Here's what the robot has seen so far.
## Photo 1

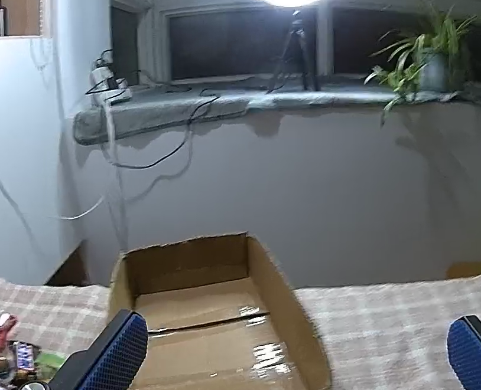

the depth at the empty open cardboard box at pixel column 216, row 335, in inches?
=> Around 14.5 inches
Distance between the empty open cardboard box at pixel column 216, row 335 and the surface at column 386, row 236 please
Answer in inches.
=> Around 23.9 inches
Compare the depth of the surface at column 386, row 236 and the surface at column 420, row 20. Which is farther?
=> The surface at column 420, row 20
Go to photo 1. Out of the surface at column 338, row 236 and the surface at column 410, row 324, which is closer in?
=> The surface at column 410, row 324
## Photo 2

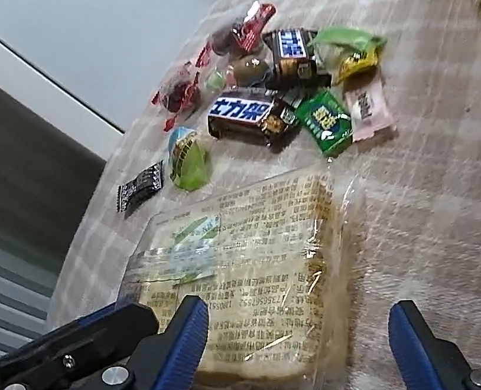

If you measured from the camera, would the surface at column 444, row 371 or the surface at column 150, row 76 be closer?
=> The surface at column 444, row 371
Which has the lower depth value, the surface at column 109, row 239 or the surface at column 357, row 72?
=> The surface at column 357, row 72
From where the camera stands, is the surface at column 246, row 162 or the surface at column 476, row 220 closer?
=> The surface at column 476, row 220
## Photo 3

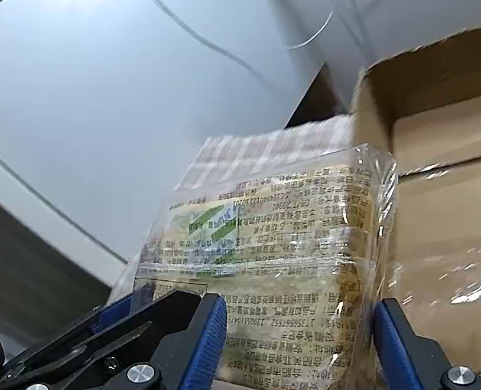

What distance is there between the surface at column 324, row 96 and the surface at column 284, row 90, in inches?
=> Around 7.6 inches
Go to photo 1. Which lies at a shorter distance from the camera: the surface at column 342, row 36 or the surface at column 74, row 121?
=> The surface at column 74, row 121
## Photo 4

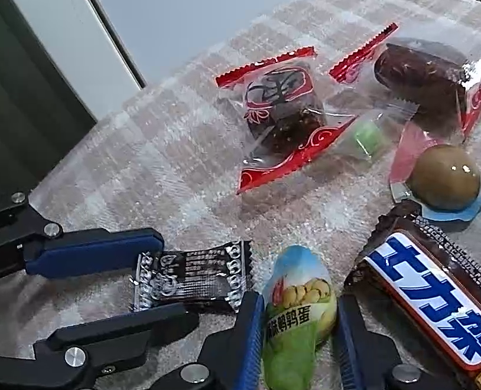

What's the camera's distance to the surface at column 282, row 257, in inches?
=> Around 4.8 inches
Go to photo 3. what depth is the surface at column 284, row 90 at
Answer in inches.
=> Around 28.8 inches
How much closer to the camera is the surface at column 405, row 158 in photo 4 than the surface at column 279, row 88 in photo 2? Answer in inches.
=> 3.0 inches
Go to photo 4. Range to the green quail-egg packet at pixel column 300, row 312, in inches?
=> Around 4.1 inches
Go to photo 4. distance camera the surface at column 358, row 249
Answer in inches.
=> Around 5.1 inches
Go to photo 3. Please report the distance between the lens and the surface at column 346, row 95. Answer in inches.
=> Around 34.3 inches
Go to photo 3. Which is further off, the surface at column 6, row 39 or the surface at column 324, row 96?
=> The surface at column 324, row 96
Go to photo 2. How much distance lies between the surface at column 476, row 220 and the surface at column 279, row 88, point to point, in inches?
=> Around 5.6 inches
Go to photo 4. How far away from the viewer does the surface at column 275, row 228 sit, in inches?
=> Around 5.7 inches
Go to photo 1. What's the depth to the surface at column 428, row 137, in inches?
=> Around 29.4 inches
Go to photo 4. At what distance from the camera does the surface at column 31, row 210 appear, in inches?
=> Around 5.6 inches
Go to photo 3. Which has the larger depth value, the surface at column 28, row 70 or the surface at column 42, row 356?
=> The surface at column 28, row 70
